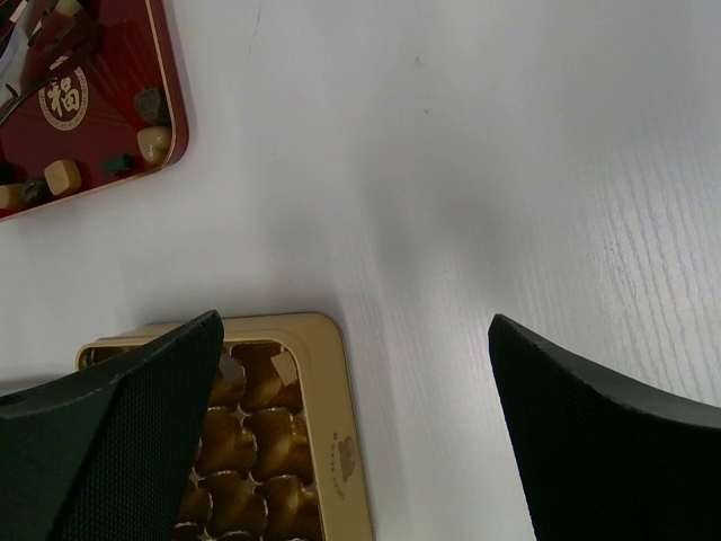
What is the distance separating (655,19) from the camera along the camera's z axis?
20.5cm

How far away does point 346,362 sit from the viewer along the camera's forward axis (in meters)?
0.29

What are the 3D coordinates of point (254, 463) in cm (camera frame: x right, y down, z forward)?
(-6.6, 11.9, 27.0)

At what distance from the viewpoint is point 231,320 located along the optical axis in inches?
12.09

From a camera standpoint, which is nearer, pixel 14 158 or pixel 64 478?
pixel 64 478

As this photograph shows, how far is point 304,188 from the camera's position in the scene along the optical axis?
0.925ft

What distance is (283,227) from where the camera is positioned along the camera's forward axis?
29.2cm

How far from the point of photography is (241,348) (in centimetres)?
26.4

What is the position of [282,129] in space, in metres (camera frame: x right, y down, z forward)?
(-0.051, -0.090, 0.282)

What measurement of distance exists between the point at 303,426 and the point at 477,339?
0.13 m

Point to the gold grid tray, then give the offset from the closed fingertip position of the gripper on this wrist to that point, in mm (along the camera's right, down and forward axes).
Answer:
[339, 428], offset (-11, 80, 121)

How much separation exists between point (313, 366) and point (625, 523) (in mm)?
188

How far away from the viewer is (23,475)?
0.06 metres

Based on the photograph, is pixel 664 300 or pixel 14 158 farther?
pixel 14 158

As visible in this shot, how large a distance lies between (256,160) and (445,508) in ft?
0.84

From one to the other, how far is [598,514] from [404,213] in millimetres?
198

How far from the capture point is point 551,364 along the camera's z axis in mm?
101

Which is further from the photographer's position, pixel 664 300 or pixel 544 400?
pixel 664 300
